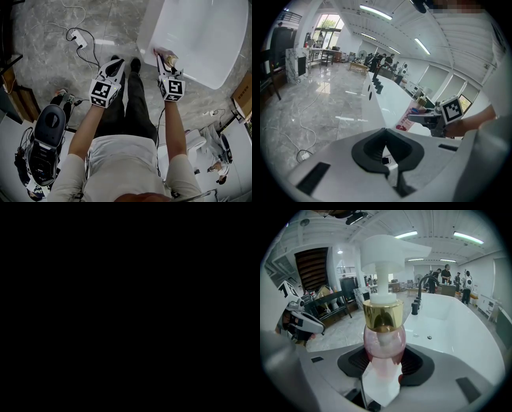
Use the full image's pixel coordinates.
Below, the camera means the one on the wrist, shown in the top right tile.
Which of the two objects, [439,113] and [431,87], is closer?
[439,113]

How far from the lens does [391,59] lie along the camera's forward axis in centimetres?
285.5

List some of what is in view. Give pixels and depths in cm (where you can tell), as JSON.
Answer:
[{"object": "bathtub", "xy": [389, 97]}, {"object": "bottle", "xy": [404, 122], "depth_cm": 23.9}]

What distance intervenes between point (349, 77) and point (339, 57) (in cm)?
315.2

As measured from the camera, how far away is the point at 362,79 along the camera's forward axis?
2463 millimetres

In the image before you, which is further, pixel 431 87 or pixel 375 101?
pixel 431 87

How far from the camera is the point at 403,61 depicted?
565.0 centimetres

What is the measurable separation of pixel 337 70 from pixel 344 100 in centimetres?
215.1

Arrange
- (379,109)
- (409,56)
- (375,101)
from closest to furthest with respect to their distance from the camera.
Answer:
(379,109) < (375,101) < (409,56)

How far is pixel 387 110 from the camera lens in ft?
1.404

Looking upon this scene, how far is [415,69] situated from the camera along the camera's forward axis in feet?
14.850

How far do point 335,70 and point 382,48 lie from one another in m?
5.279

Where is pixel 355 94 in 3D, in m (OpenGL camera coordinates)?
(-0.750, 0.167, -1.397)

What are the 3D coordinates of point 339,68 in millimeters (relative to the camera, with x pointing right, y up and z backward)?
(-2439, 1767, -2483)

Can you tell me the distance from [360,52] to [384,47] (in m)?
2.318

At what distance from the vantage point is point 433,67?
336.3 centimetres

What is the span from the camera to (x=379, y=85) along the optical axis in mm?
550

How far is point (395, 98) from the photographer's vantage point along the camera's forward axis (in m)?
1.342
